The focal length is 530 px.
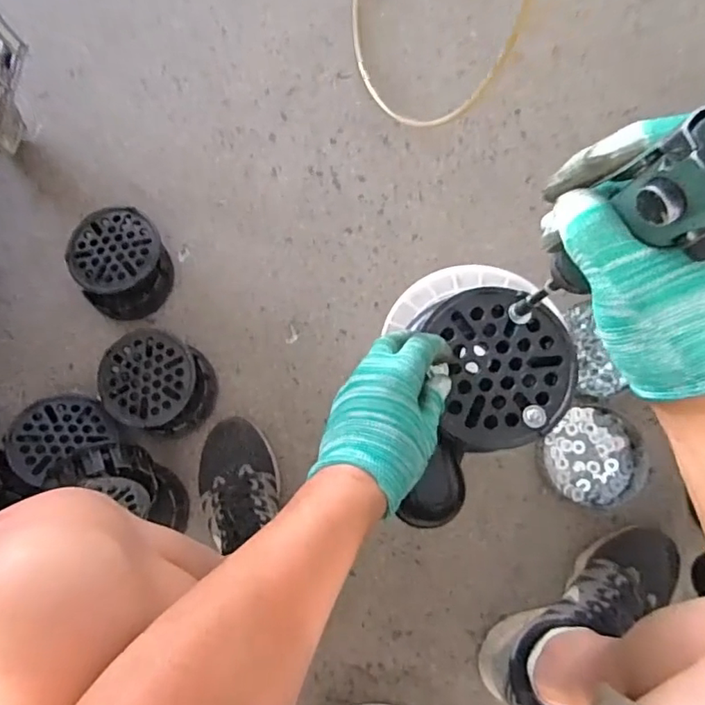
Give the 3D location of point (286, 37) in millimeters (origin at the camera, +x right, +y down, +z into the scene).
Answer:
(-108, -508, 845)

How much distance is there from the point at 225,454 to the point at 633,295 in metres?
0.554

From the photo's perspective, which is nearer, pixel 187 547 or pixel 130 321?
pixel 187 547

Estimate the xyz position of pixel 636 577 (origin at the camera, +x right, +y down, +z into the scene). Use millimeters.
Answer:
(334, 267, 660)

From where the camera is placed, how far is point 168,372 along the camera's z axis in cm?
71.1

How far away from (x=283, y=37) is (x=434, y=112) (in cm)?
27.6

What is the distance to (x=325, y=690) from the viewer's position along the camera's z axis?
0.687 metres

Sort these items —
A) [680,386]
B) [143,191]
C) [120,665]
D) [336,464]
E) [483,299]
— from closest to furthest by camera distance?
[120,665]
[680,386]
[336,464]
[483,299]
[143,191]

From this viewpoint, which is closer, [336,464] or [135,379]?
[336,464]

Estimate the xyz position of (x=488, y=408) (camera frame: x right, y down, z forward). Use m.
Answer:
(0.112, 0.047, 0.455)

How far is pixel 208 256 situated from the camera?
788 millimetres

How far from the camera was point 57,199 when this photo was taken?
0.788m

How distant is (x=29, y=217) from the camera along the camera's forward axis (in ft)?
2.545

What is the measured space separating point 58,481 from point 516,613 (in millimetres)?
600

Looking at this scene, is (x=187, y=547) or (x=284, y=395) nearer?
(x=187, y=547)

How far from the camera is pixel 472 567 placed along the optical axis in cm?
72.8

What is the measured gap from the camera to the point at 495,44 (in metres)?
0.844

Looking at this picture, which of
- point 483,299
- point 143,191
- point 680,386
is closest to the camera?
point 680,386

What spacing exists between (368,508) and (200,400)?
1.408ft

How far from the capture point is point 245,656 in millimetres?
245

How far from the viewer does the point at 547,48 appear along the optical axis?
2.793ft

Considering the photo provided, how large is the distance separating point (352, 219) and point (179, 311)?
0.295 meters

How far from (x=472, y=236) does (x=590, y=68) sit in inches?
12.84
